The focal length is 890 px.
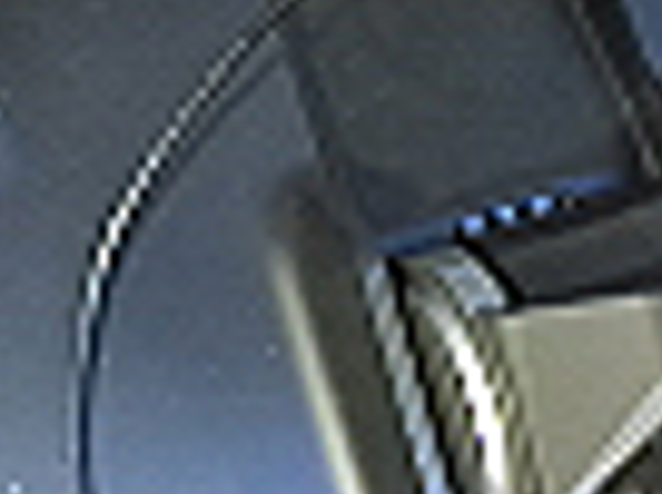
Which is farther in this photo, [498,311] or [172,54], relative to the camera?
[172,54]

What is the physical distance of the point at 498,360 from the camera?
312 mm

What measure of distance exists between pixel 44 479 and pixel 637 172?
0.336 m

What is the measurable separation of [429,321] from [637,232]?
93 mm

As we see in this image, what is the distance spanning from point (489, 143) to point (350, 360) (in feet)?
0.510

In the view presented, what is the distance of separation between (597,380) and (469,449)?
0.309ft

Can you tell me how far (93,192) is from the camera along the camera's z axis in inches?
15.94

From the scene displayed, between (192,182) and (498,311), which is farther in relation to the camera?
(192,182)

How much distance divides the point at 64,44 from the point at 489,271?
0.221m

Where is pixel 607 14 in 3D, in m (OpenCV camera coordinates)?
(0.156, -0.131, 0.486)

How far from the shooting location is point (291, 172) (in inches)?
16.55

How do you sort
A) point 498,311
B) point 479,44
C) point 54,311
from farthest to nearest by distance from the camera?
point 479,44, point 54,311, point 498,311

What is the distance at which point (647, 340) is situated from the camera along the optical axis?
245 millimetres

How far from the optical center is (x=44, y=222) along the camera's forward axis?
398 mm

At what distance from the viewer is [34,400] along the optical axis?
382 mm

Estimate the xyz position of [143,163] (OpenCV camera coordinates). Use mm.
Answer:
(-82, -37, 406)

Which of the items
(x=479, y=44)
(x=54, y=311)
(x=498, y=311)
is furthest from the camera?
(x=479, y=44)

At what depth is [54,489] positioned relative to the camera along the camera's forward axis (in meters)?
0.375

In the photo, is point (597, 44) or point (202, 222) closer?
point (202, 222)

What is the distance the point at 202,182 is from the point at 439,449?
0.527 feet

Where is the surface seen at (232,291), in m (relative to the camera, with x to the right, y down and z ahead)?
(-0.043, 0.020, 0.404)

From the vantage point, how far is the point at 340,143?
17.95 inches

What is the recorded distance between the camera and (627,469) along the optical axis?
0.907 ft
